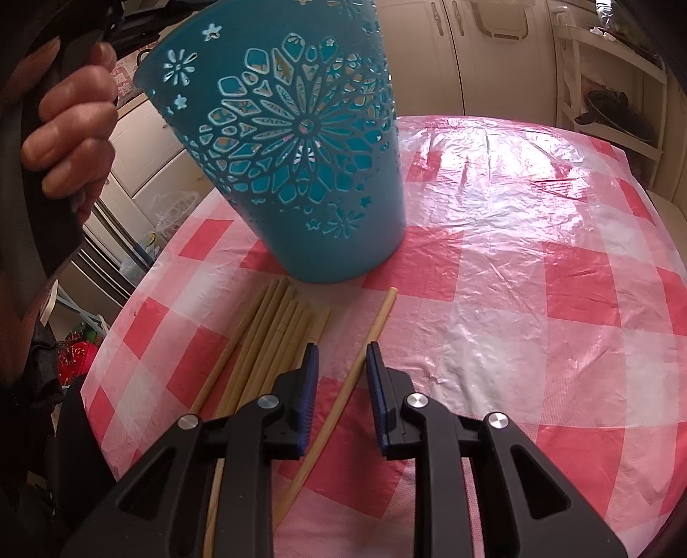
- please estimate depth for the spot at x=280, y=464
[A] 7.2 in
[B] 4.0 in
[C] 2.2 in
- B
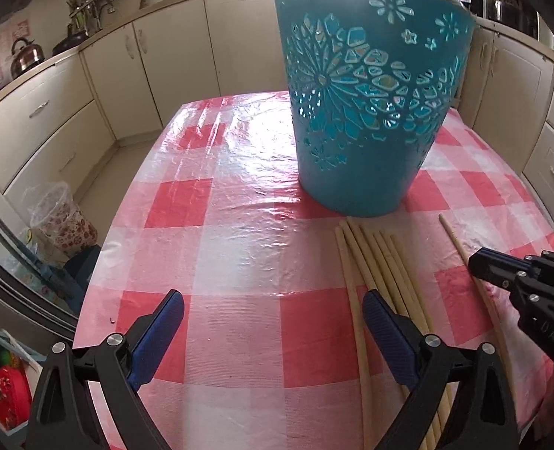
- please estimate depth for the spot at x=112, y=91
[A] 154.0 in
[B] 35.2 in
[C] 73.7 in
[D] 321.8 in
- B
